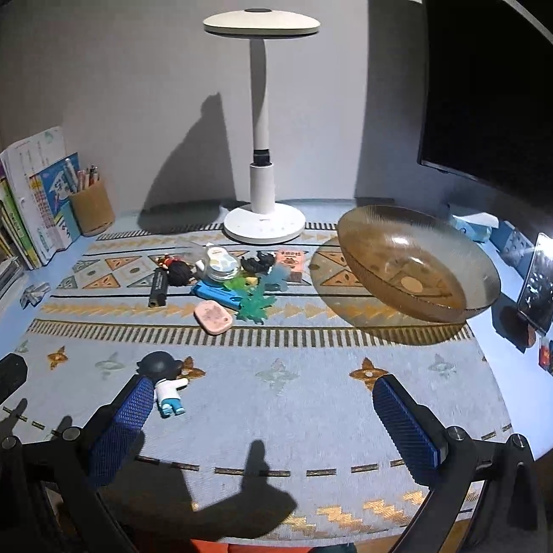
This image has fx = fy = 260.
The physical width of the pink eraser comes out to 3.6 cm.
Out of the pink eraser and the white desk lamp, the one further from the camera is the white desk lamp.
